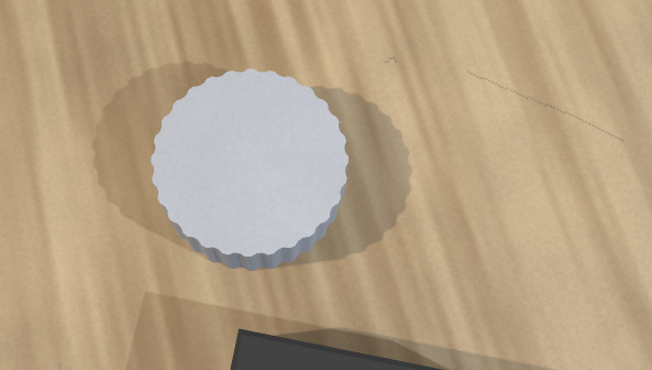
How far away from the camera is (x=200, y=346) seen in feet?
0.495

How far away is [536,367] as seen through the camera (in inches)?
6.04

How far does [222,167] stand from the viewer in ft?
0.481

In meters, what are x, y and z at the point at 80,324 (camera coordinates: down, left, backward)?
(0.029, 0.050, -0.151)

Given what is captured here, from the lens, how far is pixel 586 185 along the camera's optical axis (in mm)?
165

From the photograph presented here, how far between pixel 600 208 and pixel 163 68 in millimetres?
100

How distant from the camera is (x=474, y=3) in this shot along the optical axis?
0.177 meters

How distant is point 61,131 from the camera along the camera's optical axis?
0.533 feet

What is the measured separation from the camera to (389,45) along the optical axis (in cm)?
17.3

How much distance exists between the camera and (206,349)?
0.151 metres

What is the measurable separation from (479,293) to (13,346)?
96mm

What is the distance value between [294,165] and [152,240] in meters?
0.035

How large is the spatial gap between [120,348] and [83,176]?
3.8 cm

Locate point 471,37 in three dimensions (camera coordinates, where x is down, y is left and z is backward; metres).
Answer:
(-0.034, -0.033, -0.174)
